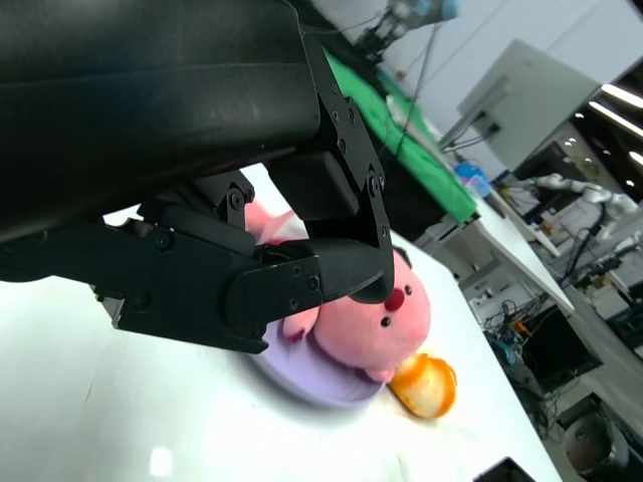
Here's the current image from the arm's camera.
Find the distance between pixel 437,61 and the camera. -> Approx. 2.001 m
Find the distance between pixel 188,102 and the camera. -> Approx. 0.064 m
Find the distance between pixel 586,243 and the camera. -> Approx. 2.285 m
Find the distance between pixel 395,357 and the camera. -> Approx. 0.370 m
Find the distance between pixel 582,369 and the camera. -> Approx. 2.378 m
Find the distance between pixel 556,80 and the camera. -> Approx. 1.309 m
